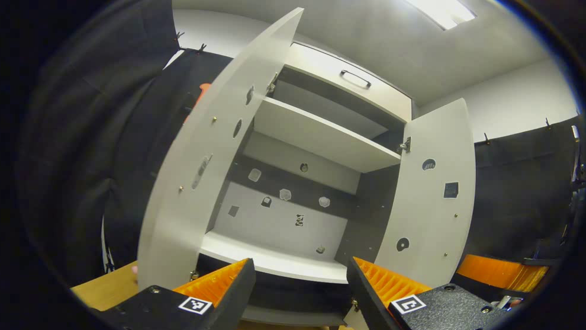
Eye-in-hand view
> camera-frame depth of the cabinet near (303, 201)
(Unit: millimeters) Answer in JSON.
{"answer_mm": 706}
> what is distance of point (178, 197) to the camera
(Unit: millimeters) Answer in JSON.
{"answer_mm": 176}
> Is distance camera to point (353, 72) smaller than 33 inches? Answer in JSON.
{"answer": true}
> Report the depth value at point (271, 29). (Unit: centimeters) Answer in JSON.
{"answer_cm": 23.2}
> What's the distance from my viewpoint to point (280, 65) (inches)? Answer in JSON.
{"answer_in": 18.1}
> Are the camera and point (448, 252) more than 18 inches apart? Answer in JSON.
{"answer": false}
